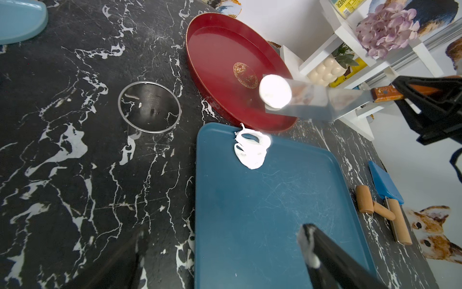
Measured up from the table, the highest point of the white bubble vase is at 9.1 cm.
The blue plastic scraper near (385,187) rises 2.6 cm from the table.
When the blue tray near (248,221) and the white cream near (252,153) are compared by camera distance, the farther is the white cream.
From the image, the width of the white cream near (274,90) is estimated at 5.9 cm.
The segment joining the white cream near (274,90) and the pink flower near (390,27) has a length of 30.8 cm.
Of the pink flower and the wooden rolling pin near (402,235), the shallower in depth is the pink flower.
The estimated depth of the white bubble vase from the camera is 49.8 cm.
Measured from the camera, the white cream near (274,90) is 27.6 cm away.
